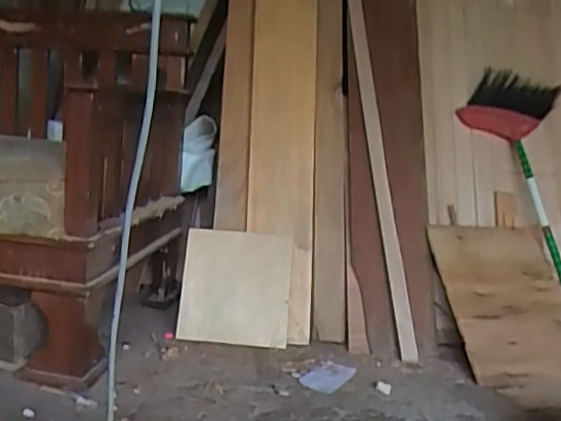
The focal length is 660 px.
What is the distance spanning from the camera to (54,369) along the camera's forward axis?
4.168 ft

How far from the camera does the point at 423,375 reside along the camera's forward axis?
1505 mm

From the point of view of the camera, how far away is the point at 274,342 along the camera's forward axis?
1.609 m

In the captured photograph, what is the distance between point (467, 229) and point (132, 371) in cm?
90.7

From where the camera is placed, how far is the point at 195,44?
180.0 cm

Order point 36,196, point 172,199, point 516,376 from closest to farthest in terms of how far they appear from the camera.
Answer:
point 36,196
point 516,376
point 172,199

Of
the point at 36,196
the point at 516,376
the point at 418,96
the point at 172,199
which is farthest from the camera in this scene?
the point at 418,96

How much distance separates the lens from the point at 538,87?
6.235 feet

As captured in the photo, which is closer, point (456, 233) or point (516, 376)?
point (516, 376)

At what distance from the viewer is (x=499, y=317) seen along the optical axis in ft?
5.244

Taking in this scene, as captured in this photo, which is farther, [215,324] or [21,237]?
[215,324]

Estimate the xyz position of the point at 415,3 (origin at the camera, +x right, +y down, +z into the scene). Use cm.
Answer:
(42.3, -65.2, 214.4)

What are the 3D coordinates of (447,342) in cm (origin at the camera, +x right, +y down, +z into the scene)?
(39.4, 31.4, 160.2)

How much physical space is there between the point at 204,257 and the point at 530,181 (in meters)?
0.898

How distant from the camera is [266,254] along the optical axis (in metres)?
1.511

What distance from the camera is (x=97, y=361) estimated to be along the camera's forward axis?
1.287 metres

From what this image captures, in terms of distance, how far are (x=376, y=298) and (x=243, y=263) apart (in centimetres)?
34.1

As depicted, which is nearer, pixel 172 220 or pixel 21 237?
pixel 21 237

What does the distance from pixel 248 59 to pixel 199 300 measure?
579mm

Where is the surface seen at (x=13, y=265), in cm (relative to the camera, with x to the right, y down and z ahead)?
(-49.6, 10.2, 117.9)

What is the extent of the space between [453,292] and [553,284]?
29.2cm

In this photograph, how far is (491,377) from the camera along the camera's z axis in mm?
1467

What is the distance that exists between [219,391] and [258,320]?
1.090 ft
